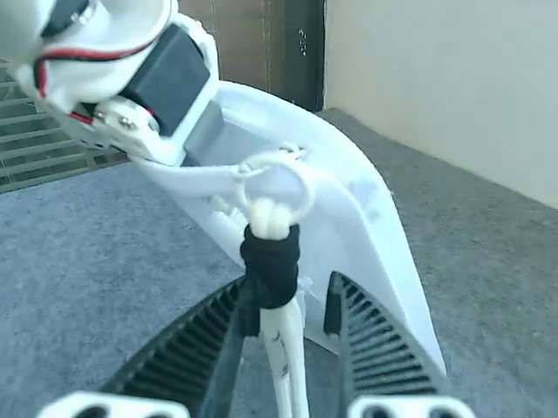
What is the Euclidean distance between pixel (493, 253) and pixel (481, 162) (m)? Roughly is fine.

Roughly 0.17 m.

Depth check: is pixel (493, 253) in front of pixel (19, 336) from the camera's point of view? True or false?

False.

Estimate the depth separation of pixel (107, 48) relative to pixel (146, 378). Use m. Roughly is fine.

Roughly 0.03 m.

